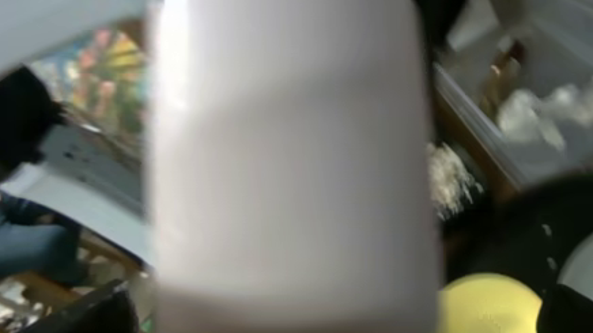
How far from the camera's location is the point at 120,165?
430 millimetres

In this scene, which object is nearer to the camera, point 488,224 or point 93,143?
point 93,143

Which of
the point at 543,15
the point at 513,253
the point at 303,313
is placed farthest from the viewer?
the point at 543,15

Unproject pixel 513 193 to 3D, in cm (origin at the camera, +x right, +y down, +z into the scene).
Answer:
(25.5, 3.2, 50.2)

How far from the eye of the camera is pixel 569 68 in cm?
57.1

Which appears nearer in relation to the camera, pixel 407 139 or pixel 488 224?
pixel 407 139

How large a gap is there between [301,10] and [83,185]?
356mm

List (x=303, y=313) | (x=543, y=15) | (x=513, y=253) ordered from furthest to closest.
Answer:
(x=543, y=15) > (x=513, y=253) > (x=303, y=313)

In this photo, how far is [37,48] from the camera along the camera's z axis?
0.296m

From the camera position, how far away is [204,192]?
0.264 feet

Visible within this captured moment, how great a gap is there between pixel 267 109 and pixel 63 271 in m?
1.999

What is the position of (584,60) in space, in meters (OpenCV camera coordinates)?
(0.393, -0.144, 0.563)

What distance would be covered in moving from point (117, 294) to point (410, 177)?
6.4 centimetres

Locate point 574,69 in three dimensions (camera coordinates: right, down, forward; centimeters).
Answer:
(37.8, -13.1, 56.3)

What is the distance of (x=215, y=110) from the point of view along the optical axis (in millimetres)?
81

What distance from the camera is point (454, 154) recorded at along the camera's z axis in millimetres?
589

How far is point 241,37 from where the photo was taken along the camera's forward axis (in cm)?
8.5

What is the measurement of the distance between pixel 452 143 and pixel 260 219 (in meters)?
0.579

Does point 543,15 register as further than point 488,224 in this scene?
Yes

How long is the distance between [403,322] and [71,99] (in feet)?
9.590

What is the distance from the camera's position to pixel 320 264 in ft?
0.250

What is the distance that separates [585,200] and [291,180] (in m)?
0.477

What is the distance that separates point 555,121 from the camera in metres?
0.510
